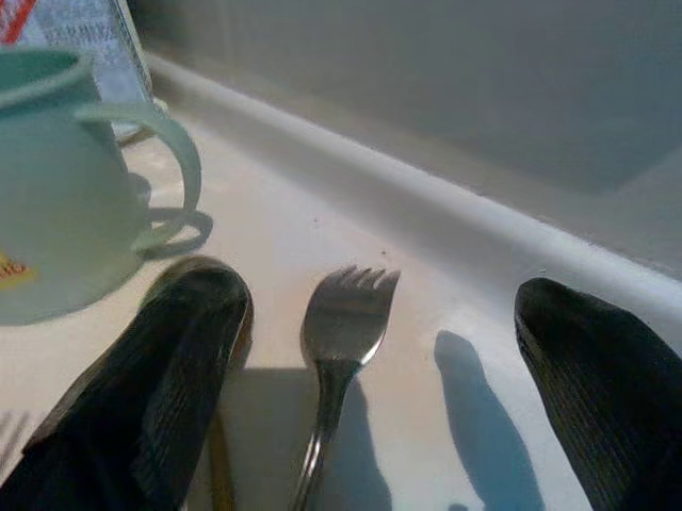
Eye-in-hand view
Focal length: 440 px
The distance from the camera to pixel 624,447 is 6.2 cm.
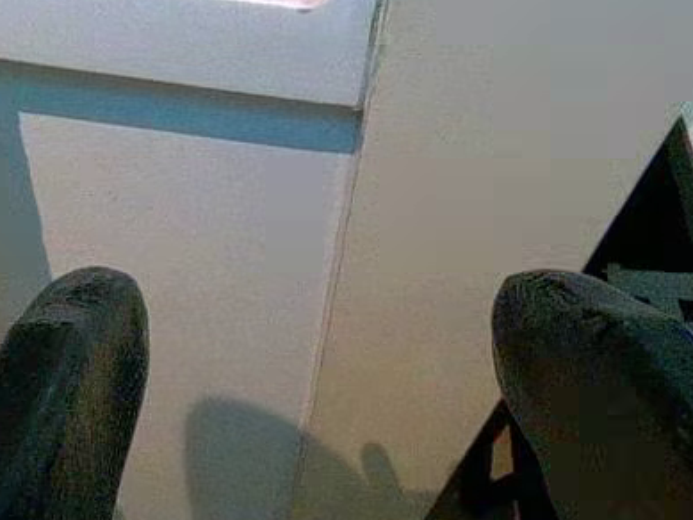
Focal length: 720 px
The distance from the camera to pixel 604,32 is 20.5 cm.
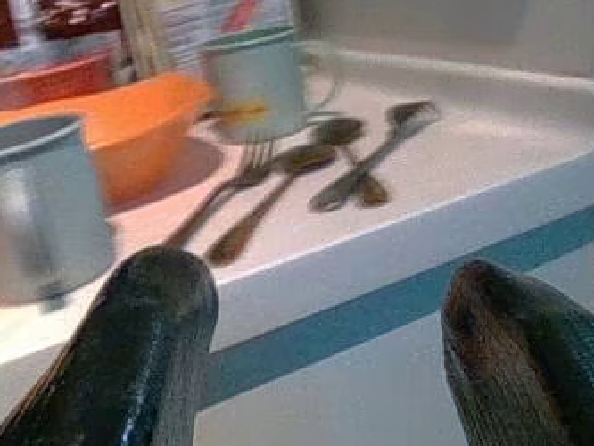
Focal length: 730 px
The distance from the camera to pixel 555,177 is 42.3 cm.
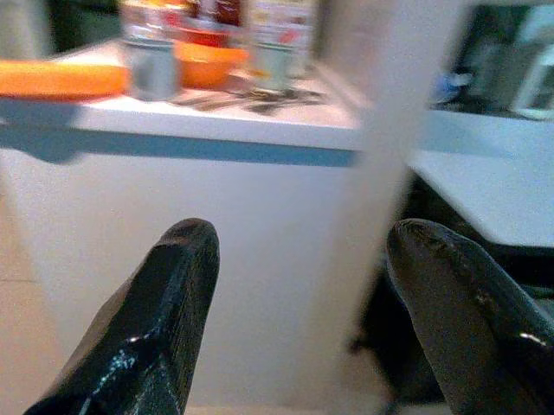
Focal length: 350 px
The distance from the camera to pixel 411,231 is 9.1 cm.
